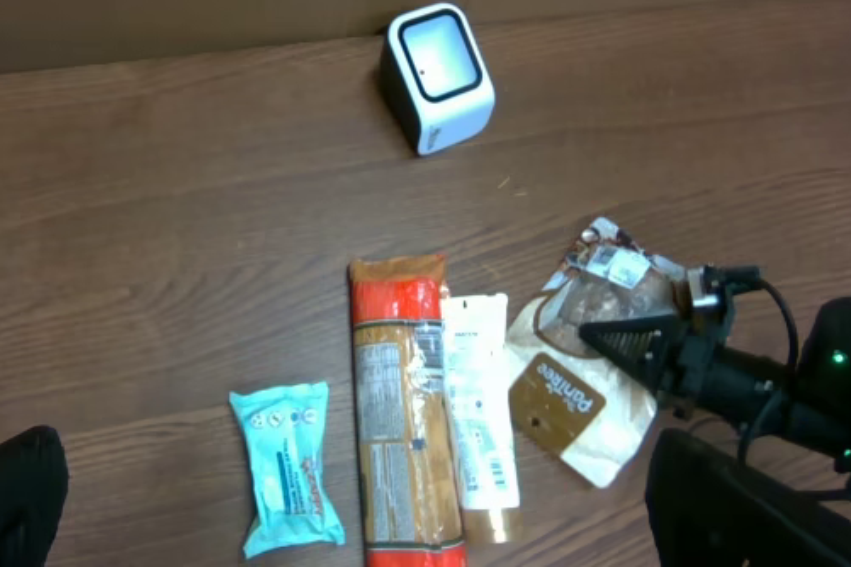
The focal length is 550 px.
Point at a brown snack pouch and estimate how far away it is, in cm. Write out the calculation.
Location: (405, 440)
Edges: (358, 417), (444, 410)
Size in the image = sqrt((444 - 358)**2 + (417 - 410)**2) = 86 px
True size ~ 7.4 cm
Distance from the camera = focal length * true size / size in the image = 550 * 7.4 / 86 = 47.3 cm
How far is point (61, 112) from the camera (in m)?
0.567
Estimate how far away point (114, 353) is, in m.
0.493
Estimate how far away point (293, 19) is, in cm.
60.6
